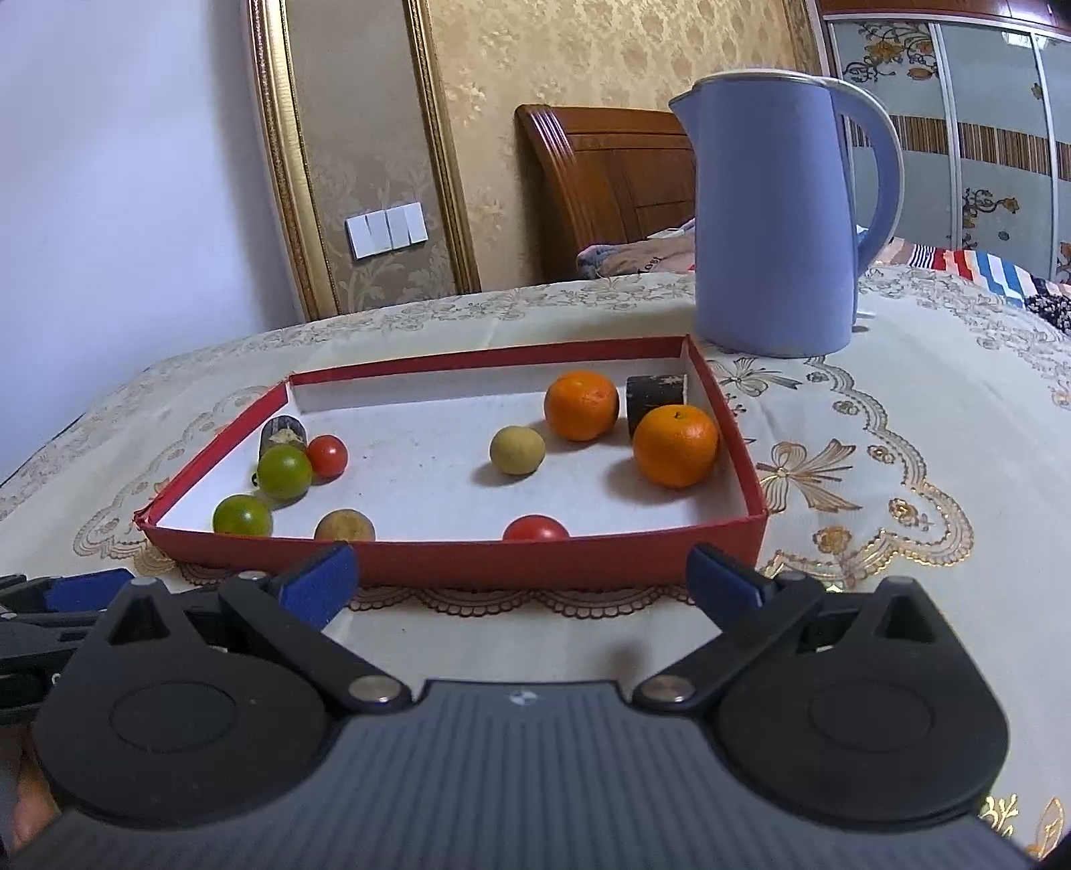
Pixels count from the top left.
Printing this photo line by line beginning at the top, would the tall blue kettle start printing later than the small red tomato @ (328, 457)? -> No
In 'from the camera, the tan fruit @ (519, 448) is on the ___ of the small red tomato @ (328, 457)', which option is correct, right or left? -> Right
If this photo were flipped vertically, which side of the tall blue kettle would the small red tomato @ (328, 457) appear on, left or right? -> Left
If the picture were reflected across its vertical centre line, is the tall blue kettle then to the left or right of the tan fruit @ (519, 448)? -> Left
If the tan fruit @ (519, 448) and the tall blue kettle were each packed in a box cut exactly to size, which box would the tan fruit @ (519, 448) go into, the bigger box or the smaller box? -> The smaller box
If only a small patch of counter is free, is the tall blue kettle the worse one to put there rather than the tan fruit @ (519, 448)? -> Yes
